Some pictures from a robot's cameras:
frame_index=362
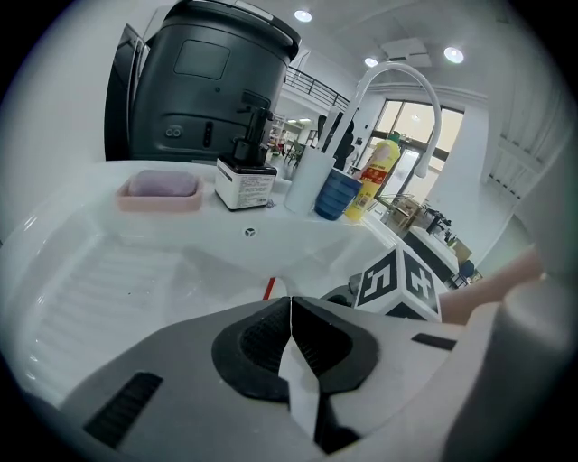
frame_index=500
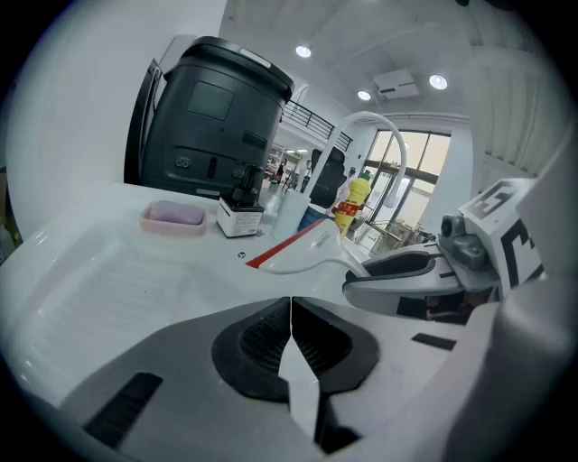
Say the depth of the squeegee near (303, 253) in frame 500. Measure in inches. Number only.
4.6

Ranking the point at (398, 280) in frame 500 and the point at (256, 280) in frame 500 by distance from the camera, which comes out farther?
point at (256, 280) in frame 500

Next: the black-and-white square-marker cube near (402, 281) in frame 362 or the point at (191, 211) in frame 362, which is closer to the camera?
black-and-white square-marker cube near (402, 281) in frame 362

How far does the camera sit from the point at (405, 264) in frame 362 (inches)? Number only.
3.9

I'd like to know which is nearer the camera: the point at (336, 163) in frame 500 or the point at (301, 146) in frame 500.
point at (336, 163) in frame 500

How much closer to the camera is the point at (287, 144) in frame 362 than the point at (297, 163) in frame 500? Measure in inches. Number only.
33.3

